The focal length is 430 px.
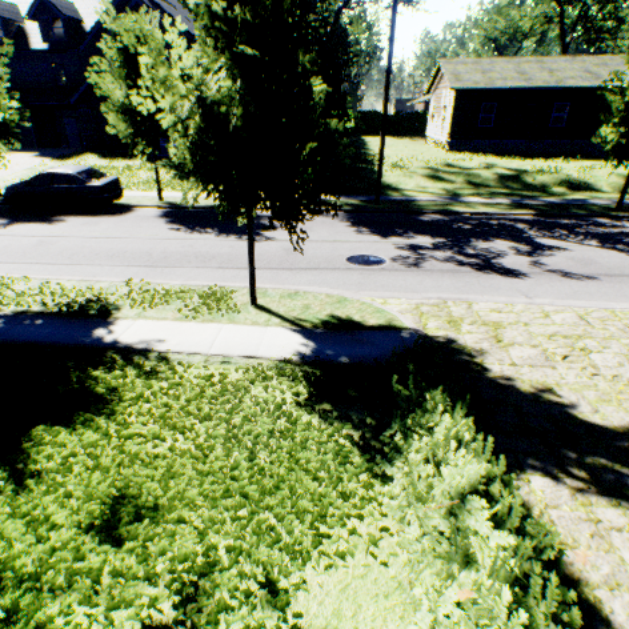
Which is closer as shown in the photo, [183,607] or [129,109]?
[183,607]

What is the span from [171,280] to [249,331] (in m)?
3.72

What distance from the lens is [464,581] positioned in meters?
3.11

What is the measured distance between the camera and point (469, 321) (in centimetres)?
858

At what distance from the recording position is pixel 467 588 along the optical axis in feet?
9.96

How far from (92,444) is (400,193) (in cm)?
1977

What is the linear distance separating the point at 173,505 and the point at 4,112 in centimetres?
947

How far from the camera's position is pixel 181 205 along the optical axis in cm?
1828

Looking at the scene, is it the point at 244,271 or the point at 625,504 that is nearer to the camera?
the point at 625,504

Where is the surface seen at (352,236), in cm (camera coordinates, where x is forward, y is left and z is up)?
(1441, -122, 258)

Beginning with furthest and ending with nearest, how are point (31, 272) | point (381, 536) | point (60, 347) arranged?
1. point (31, 272)
2. point (60, 347)
3. point (381, 536)

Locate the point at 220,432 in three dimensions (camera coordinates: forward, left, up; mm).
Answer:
(5094, 1156, -1443)

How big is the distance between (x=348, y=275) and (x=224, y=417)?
21.0ft

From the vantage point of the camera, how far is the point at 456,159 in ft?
95.4

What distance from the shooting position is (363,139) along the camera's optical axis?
154 feet

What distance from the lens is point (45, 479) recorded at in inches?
166

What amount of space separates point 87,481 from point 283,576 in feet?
7.59

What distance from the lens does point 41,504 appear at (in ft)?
12.6

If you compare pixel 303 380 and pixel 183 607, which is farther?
pixel 303 380

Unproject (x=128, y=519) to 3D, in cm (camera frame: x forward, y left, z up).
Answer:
(373, 170, -187)

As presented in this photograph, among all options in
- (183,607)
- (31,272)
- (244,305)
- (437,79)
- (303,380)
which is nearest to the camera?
(183,607)

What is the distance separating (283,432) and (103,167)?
28030 mm

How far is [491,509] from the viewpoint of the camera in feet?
11.8
